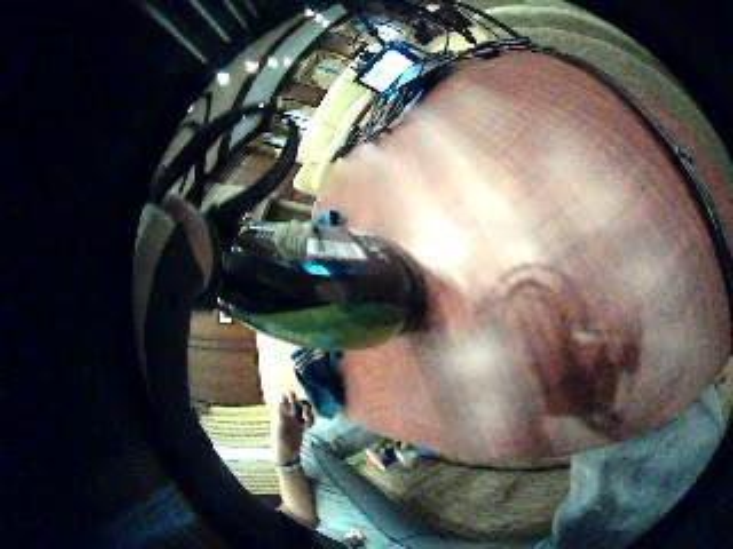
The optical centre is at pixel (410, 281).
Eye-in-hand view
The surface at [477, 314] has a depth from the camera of 0.08 m.
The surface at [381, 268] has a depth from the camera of 0.09 m.
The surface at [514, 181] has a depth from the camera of 0.07 m.
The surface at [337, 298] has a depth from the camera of 0.07 m.
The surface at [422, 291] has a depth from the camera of 0.12 m.
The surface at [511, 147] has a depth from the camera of 0.07 m.
